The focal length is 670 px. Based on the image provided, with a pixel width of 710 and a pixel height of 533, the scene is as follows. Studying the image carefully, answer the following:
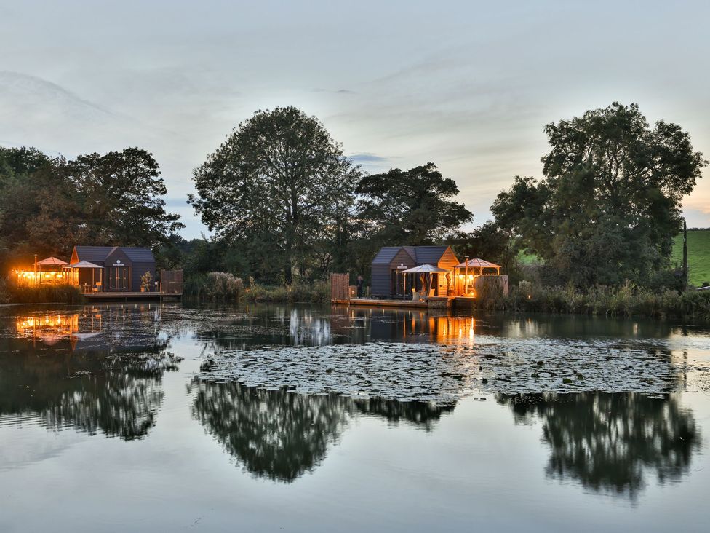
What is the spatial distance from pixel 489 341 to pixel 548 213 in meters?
25.4

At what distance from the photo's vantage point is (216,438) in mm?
7691

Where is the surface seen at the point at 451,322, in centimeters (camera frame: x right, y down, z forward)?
(364, 213, 2511)

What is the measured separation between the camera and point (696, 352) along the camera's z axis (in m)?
15.6

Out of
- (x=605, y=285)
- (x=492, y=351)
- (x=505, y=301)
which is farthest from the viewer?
(x=605, y=285)

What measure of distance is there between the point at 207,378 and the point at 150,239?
4650 cm

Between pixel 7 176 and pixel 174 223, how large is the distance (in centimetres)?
1876

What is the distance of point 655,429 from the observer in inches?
320

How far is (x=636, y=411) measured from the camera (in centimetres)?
905

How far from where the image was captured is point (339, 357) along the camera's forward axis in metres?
14.3

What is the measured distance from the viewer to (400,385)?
35.3ft

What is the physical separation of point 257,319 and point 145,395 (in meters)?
16.9

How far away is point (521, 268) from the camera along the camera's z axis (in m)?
45.7

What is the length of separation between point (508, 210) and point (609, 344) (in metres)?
28.3

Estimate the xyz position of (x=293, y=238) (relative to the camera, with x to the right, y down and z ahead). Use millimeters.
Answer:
(-4605, -2098, 49844)

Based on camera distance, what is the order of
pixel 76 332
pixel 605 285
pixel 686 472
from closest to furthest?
pixel 686 472 < pixel 76 332 < pixel 605 285

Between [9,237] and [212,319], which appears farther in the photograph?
[9,237]

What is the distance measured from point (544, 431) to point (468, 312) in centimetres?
2381

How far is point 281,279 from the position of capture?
5053 centimetres

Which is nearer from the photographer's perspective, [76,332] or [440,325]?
[76,332]

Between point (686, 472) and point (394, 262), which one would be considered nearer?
point (686, 472)

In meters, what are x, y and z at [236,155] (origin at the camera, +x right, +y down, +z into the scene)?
(-9.29, -8.72, 52.28)

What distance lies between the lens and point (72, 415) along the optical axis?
871 centimetres
